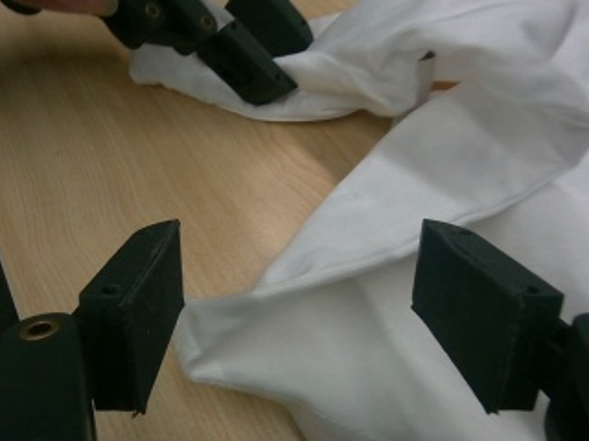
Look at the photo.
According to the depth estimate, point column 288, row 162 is 0.178 m from the camera.
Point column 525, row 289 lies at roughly 0.066 m from the camera.
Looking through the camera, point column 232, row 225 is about 0.160 m away.
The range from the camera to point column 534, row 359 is 0.066 m.
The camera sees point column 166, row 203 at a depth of 0.164 m.
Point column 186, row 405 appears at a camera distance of 0.122 m.
